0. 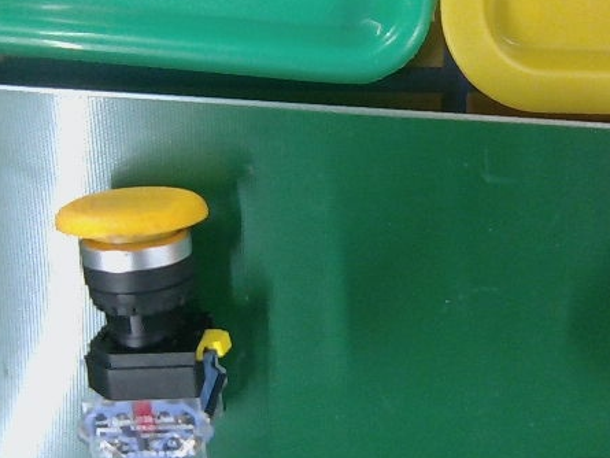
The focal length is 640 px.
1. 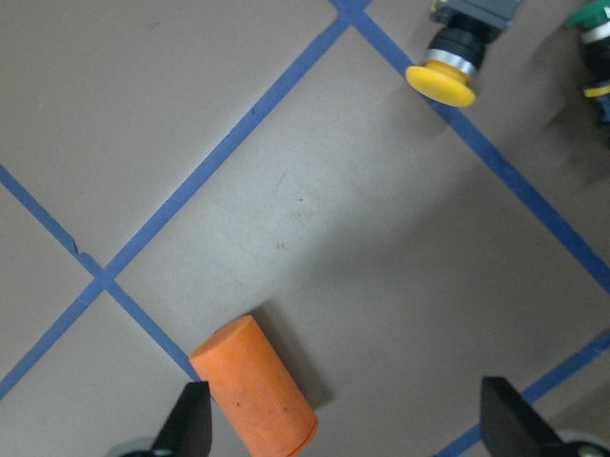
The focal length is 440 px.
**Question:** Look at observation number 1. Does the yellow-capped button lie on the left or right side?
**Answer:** right

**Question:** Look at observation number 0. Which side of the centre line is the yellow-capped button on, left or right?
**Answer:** left

